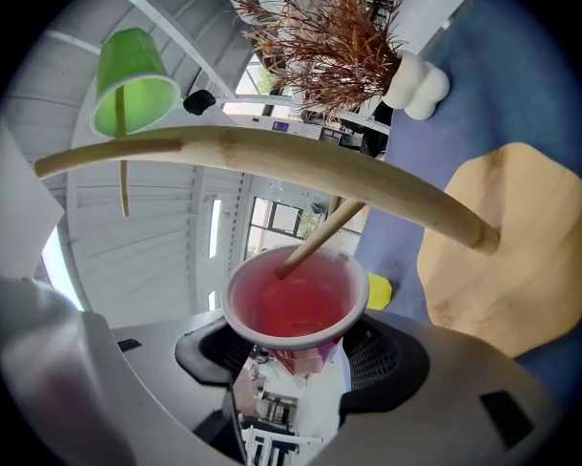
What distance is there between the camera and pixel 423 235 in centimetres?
13.6

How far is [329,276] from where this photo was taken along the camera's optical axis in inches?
3.53

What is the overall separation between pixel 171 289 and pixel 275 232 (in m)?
3.141

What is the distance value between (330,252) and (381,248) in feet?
0.646

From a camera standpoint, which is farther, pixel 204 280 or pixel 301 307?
pixel 204 280

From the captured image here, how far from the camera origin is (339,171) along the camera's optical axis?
0.171 feet

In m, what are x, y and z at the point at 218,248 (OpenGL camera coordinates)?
(-1.986, -0.425, -3.748)

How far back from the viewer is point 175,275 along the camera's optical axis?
2.276m

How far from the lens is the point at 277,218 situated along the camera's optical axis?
445.0 cm

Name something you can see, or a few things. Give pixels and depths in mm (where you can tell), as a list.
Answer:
- mug tree (271, 162): 56 mm
- red cup (296, 304): 99 mm
- green cup (134, 80)

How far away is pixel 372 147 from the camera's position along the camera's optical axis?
0.967 metres

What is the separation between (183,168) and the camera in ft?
6.411

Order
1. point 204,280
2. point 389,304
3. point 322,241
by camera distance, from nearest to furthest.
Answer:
point 322,241
point 389,304
point 204,280

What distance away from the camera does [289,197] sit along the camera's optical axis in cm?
355.1

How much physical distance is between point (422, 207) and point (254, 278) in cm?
9.8

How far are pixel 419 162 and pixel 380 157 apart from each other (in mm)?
1176

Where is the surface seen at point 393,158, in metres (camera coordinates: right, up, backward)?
(0.210, 0.156, -0.241)

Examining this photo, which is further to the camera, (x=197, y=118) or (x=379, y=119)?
(x=197, y=118)
